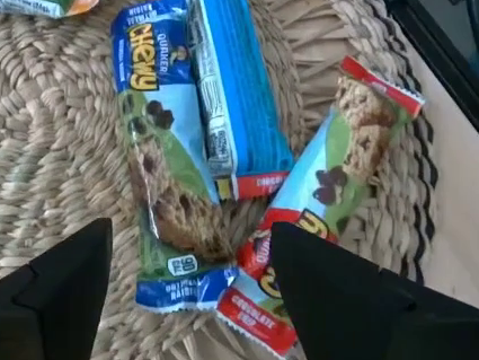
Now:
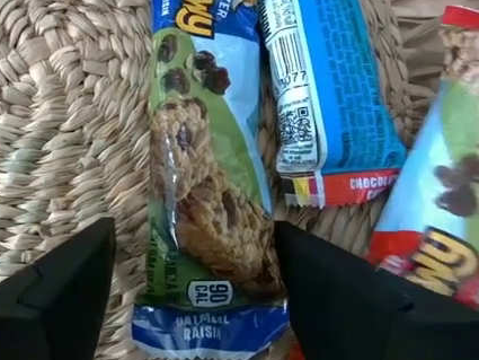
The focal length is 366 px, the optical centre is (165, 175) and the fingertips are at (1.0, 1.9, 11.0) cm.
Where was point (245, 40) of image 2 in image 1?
[182, 84]
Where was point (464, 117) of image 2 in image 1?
[339, 141]
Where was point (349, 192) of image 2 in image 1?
[256, 188]
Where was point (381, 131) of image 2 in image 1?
[274, 145]
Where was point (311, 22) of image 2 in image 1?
[226, 71]
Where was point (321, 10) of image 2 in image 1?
[233, 63]
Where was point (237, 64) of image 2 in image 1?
[178, 104]
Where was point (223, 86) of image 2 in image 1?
[169, 122]
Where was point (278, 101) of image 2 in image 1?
[207, 125]
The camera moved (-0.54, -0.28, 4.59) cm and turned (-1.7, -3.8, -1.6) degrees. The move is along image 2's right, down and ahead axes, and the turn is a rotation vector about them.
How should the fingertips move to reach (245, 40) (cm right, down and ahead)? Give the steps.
Same point in image 1: (182, 84)
Lens distortion: small
With the camera's turn undone = (182, 84) rotated by (1.7, 3.8, 1.6) degrees = (209, 73)
Disparity in x = 209 - 245 = -36 px
Pixels from centre = 209 - 165 = 44 px
Depth = (focal length * move right - pixels from centre * move ahead) / disparity = (366 * (-0.54) - 44 * 4.59) / (-36) = (-197.64 - 201.96) / (-36) = -399.6 / (-36) = 11.1 cm
Right of the camera = (x - centre x) * depth / focal length = (245 - 165) * 11.1 / 366 = 2.4 cm
Down from the camera = (y - centre y) * depth / focal length = (40 - 175) * 11.1 / 366 = -4.1 cm
Offset = (right, down, depth) - fingertips = (2.4, -4.1, 11.1) - (1.0, 1.9, 11.0) = (1.4, -6.0, 0.1) cm
Between the fingers? no
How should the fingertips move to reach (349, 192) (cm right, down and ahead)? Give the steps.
Same point in image 1: (256, 188)
Lens distortion: small
With the camera's turn undone = (256, 188) rotated by (1.7, 3.8, 1.6) degrees = (282, 180)
Disparity in x = 282 - 349 = -67 px
Pixels from centre = 282 - 165 = 117 px
Depth = (focal length * move right - pixels from centre * move ahead) / disparity = (366 * (-0.54) - 117 * 4.59) / (-67) = (-197.64 - 537.03) / (-67) = -734.67 / (-67) = 11.0 cm
Right of the camera = (x - centre x) * depth / focal length = (349 - 165) * 11.0 / 366 = 5.5 cm
Down from the camera = (y - centre y) * depth / focal length = (192 - 175) * 11.0 / 366 = 0.5 cm
Offset = (right, down, depth) - fingertips = (5.5, 0.5, 11.0) - (1.0, 1.9, 11.0) = (4.5, -1.4, 0.0) cm
Between the fingers? maybe
